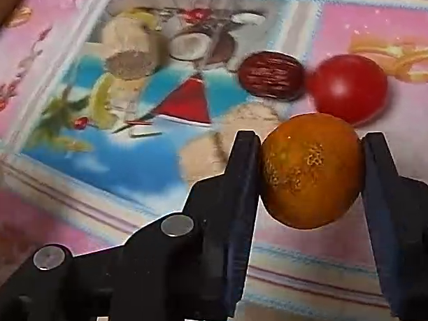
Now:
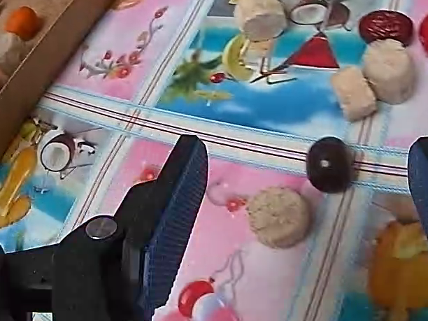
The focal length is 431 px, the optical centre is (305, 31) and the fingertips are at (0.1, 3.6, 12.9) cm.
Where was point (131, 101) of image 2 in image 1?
[1, 142]
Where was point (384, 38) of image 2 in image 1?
[265, 89]
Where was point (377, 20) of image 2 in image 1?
[259, 64]
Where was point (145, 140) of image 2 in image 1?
[7, 190]
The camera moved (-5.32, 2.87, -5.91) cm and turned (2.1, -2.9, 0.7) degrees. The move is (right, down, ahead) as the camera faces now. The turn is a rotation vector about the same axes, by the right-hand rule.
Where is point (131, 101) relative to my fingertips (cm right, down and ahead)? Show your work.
Match in image 1: (1, 142)
Lens distortion: too large to triangulate
Estimated depth ≈ 26.9 cm
Right of the camera ≈ -11.7 cm
Down from the camera ≈ 4.7 cm
From the fingertips = (right, down, depth) - fingertips = (-11.7, 4.7, 26.9) - (0.1, 3.6, 12.9) = (-11.8, 1.1, 14.0) cm
Between the fingers? no
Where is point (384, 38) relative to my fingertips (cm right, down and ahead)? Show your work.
Match in image 1: (265, 89)
Lens distortion: small
Corrected for the turn = (265, 89) rotated by (-2.1, 2.9, -0.7) degrees = (288, 105)
Disparity in x = 288 - 384 = -96 px
Pixels from centre = 288 - 305 = -17 px
Depth = (focal length · move right - pixels from centre · move ahead) / disparity = (431 · (-5.32) - (-17) · (-5.91)) / (-96) = (-2292.92 - 100.47) / (-96) = -2393.39 / (-96) = 24.9 cm
Right of the camera = (x - centre x) · depth / focal length = (384 - 305) · 24.9 / 431 = 4.6 cm
Down from the camera = (y - centre y) · depth / focal length = (38 - 31) · 24.9 / 431 = 0.4 cm
From the fingertips = (right, down, depth) - fingertips = (4.6, 0.4, 24.9) - (0.1, 3.6, 12.9) = (4.5, -3.2, 12.0) cm
Between the fingers? no
